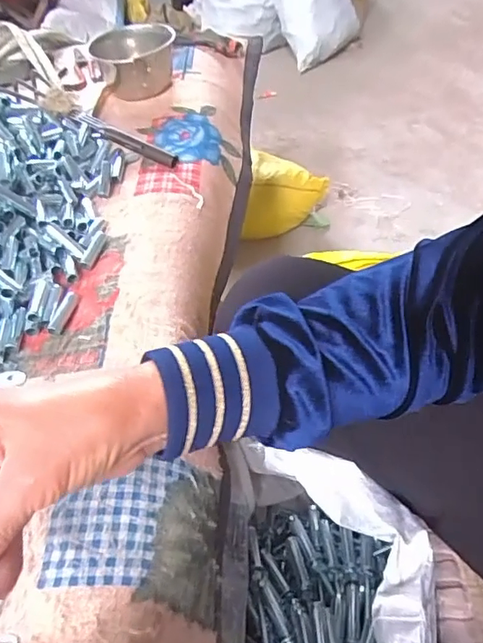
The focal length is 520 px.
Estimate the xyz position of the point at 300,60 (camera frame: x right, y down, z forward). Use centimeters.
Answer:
(23.1, -102.3, 202.1)

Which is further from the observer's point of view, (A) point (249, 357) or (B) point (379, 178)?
(B) point (379, 178)

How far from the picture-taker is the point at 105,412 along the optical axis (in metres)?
0.244

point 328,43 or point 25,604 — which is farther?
point 328,43

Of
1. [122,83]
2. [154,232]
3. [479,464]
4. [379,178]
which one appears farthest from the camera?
[379,178]

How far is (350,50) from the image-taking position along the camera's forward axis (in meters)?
2.192

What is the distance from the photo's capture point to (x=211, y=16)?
2065mm

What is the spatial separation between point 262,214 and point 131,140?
709 millimetres

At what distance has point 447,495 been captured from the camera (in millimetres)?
415

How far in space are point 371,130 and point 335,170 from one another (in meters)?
0.261

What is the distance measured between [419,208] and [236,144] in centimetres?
81.9

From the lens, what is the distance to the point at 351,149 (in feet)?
5.310

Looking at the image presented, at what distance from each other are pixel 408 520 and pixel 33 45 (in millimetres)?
799

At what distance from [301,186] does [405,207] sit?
1.018 feet

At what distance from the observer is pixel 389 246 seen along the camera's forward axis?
1.296 metres

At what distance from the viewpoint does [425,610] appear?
35.2cm

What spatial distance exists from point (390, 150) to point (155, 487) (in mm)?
1497

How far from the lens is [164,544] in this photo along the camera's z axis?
31.5 cm

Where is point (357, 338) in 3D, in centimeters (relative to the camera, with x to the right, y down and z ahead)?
(6.8, 1.0, 30.3)

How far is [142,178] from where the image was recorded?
0.581m

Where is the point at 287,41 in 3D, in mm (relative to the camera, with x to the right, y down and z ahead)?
(186, -1135, 2092)

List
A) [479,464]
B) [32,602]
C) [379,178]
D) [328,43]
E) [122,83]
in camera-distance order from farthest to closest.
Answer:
[328,43]
[379,178]
[122,83]
[479,464]
[32,602]
